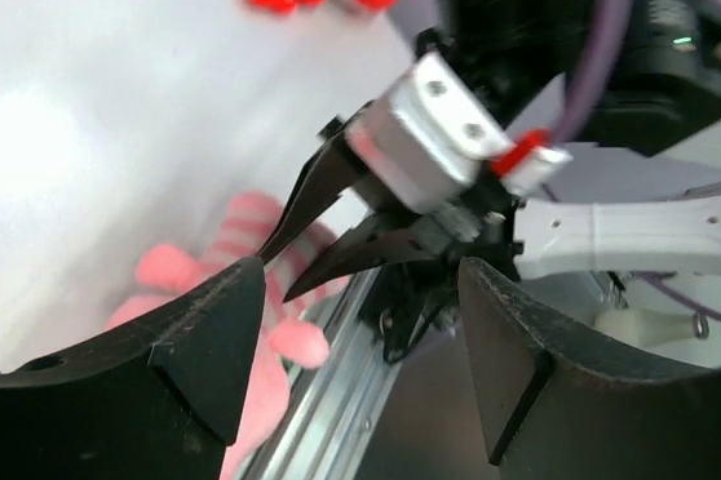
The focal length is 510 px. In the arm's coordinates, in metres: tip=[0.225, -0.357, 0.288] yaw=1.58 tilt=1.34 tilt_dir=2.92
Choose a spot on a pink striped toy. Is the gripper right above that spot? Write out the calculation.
Pink striped toy: pixel (168, 270)
Spot straight below the gripper: (89, 339)
Offset right in the picture ≈ 0.014 m
Offset up in the picture ≈ 0.034 m
Picture right, in the arm's axes = (cos(yaw), sin(yaw)) = (cos(1.58), sin(1.58)) = (-0.009, 1.000)
Picture up, in the arm's axes = (-sin(yaw), cos(yaw)) = (-1.000, -0.009)
Move = offset right × picture right + offset up × picture up = 0.014 × (-0.009, 1.000) + 0.034 × (-1.000, -0.009) = (-0.034, 0.014) m
Goal = tip + move = (0.225, -0.357) + (-0.034, 0.014) = (0.191, -0.343) m
Length of the move = √((-0.034)² + 0.014²) = 0.037 m
Lined up (within 0.02 m)? 0.037 ≥ 0.02, so no
